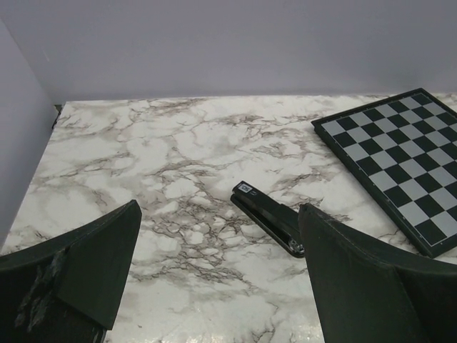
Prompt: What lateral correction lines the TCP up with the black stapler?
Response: right by 7.4 centimetres

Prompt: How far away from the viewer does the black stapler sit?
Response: 40.8 centimetres

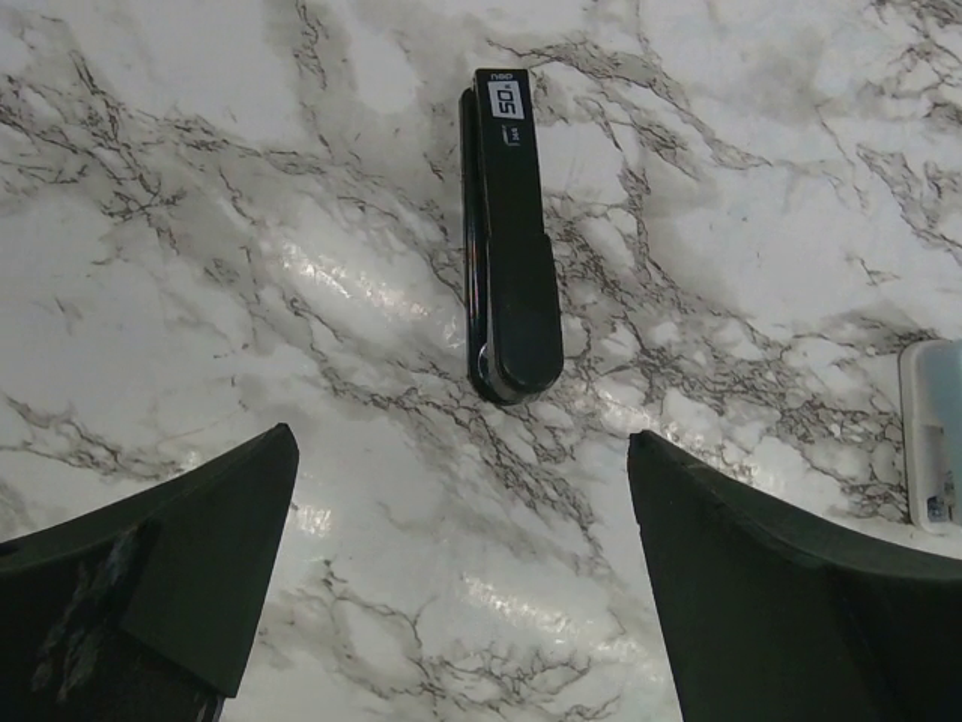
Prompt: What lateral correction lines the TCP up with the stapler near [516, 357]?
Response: right by 1.8 centimetres

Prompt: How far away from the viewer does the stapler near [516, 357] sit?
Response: 22.8 centimetres

